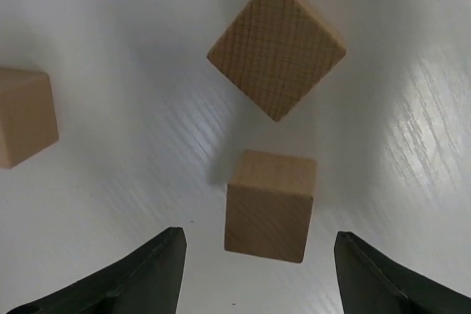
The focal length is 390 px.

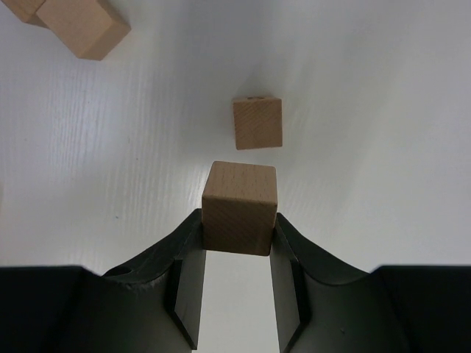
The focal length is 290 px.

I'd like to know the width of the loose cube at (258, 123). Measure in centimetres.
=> 2.9 cm
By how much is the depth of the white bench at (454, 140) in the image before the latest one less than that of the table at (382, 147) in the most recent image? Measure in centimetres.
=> 7.3 cm
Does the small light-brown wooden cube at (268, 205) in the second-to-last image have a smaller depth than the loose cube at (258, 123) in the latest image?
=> yes
